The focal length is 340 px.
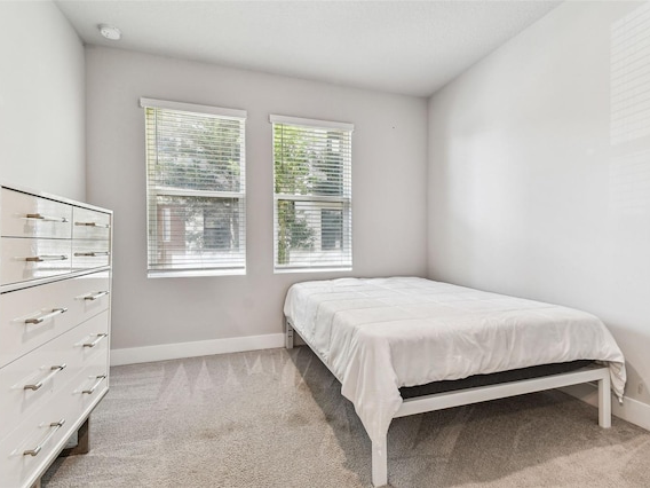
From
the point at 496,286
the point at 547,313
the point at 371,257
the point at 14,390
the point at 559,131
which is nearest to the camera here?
the point at 14,390

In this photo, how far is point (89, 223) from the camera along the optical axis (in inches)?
60.4

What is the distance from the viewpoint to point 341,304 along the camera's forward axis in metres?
2.15

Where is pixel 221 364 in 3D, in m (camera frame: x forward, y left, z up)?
(2.83, 0.85, -1.00)

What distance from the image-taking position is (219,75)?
309 cm

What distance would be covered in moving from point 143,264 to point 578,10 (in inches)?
143

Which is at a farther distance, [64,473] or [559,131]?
[559,131]

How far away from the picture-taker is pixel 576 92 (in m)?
2.15

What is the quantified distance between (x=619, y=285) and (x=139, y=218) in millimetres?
3450

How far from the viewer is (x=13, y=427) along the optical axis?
1.04m

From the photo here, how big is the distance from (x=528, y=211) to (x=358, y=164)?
1657 mm

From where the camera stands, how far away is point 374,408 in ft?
4.62

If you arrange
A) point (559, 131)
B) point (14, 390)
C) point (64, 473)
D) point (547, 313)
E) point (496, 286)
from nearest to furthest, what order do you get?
1. point (14, 390)
2. point (64, 473)
3. point (547, 313)
4. point (559, 131)
5. point (496, 286)

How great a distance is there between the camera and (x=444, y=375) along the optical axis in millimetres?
1537

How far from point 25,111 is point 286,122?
6.19 ft

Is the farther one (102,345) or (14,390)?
(102,345)

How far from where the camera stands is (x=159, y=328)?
2.96m

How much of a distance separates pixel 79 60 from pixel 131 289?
6.00 ft

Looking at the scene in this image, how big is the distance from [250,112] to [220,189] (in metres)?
0.77

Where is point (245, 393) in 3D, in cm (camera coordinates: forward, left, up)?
(231, 53, -101)

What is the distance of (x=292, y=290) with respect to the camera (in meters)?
3.09

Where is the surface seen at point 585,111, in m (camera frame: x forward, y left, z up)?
(2.10, -1.64, 0.83)

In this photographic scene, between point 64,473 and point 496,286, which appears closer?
point 64,473
